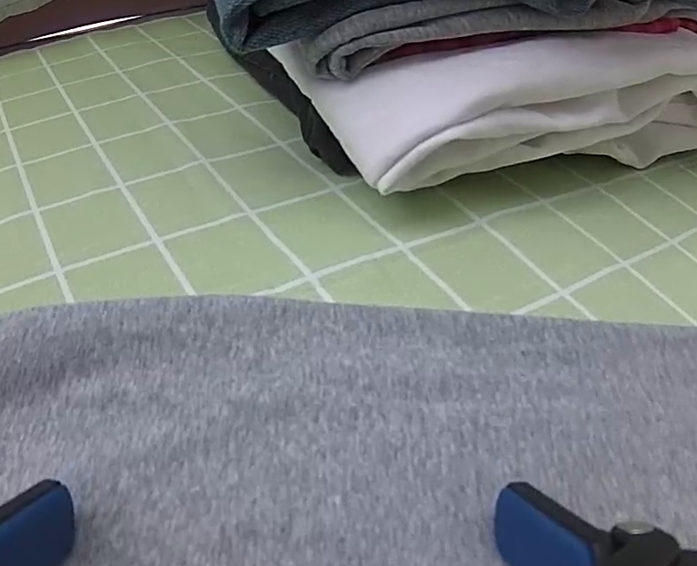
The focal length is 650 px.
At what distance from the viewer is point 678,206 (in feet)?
0.930

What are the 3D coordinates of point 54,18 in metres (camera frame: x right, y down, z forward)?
(-0.209, -0.197, 0.418)

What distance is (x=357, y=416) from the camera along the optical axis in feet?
0.561

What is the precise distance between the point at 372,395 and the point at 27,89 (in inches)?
11.79

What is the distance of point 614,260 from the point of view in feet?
0.796

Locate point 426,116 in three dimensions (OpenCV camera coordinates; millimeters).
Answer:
(28, -59, 227)

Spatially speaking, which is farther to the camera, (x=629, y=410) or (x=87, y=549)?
(x=629, y=410)

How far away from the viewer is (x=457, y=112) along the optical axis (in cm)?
22.6

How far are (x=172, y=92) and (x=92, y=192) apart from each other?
0.350 feet

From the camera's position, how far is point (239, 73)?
0.363 meters

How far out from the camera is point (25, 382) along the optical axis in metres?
0.162

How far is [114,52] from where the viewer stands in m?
0.395

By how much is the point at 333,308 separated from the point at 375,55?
3.99 inches

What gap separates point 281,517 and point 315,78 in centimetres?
17.1

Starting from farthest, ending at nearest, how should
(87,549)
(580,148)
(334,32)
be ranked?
(580,148) → (334,32) → (87,549)

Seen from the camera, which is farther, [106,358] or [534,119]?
[534,119]

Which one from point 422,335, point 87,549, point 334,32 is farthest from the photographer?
point 334,32

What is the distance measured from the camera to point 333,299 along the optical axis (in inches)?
8.36

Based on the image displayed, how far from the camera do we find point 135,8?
1.474 ft

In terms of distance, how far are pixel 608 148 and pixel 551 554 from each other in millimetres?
225

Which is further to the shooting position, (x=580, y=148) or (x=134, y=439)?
(x=580, y=148)

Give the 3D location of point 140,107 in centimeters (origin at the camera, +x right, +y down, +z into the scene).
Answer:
(-10.8, -9.4, 32.5)

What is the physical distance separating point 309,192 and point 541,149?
9.6 centimetres
